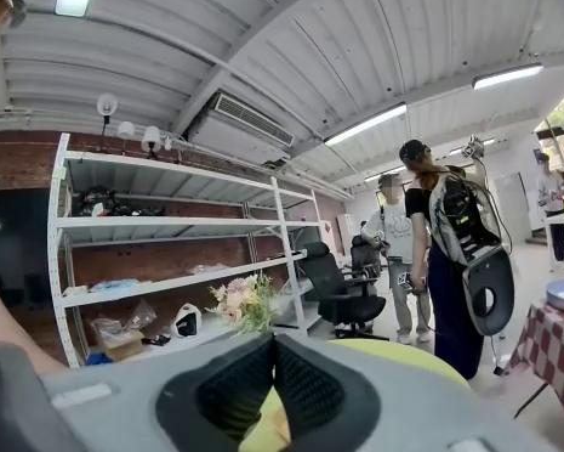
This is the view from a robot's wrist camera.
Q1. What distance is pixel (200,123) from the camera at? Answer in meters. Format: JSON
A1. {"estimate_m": 1.97}

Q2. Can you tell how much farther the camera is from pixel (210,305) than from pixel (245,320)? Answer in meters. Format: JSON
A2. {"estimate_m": 1.51}

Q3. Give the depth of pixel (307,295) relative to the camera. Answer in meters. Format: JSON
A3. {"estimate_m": 3.04}

